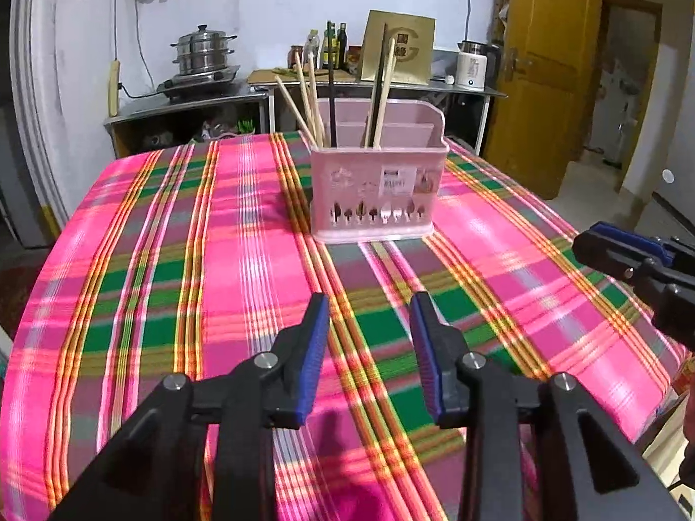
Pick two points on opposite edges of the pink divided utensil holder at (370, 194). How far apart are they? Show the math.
True size ≈ 13.8 cm
Edges: (311, 170), (442, 172)
Size in pixels = √((442 - 311)² + (172 - 170)²) = 131 px
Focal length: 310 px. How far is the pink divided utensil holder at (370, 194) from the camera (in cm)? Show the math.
Depth = focal length · true size / size in pixels = 310 · 13.8 / 131 = 32.7 cm
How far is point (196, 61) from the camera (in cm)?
104.4
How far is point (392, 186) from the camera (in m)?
0.327
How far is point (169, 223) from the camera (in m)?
0.351
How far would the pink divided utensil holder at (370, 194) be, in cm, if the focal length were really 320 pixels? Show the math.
Depth = focal length · true size / size in pixels = 320 · 13.8 / 131 = 33.7 cm
